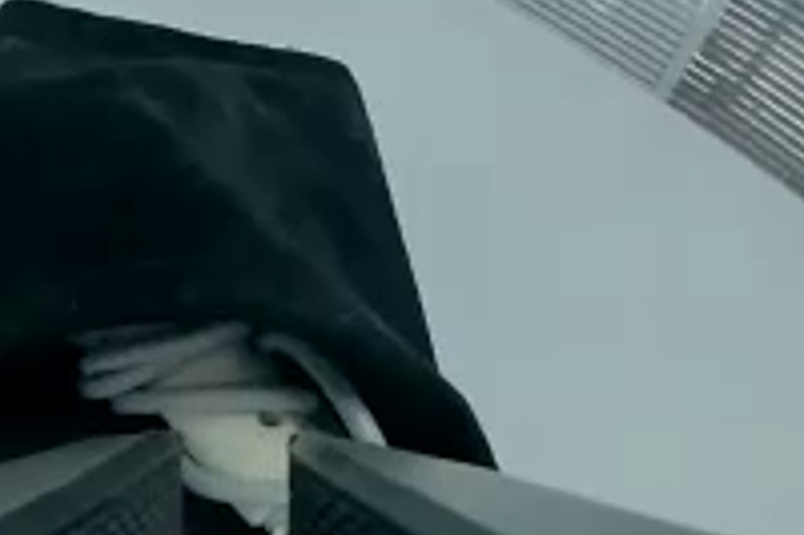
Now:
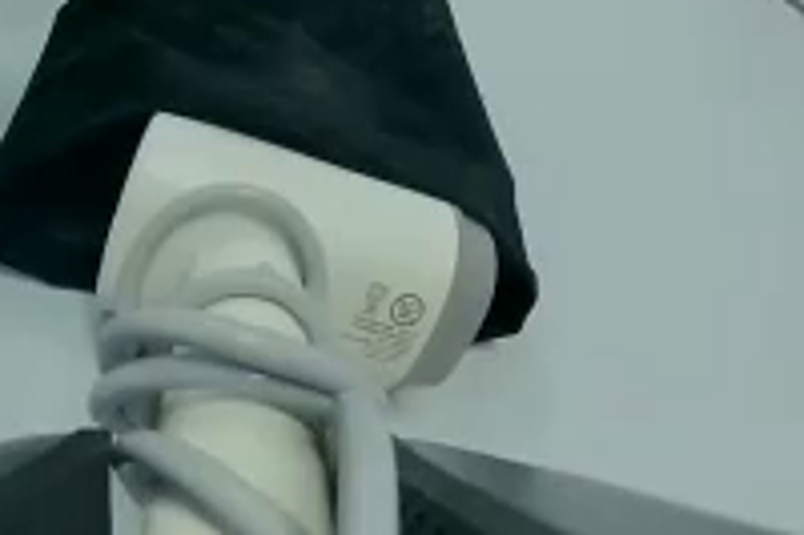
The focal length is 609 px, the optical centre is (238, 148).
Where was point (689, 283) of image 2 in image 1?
[697, 497]
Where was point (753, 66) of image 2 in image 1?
[703, 209]
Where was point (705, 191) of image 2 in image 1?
[692, 372]
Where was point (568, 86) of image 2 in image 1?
[536, 259]
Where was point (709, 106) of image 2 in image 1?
[675, 265]
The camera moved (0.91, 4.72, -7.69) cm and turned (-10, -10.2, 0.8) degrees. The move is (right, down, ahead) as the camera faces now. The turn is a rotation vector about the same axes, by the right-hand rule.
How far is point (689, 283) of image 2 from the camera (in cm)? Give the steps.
Match in image 1: (697, 497)
Lens distortion: too large to triangulate
Estimated depth ≈ 27.8 cm
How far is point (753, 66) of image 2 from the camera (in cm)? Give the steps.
Match in image 1: (703, 209)
Lens distortion: too large to triangulate
Estimated depth ≈ 44.6 cm
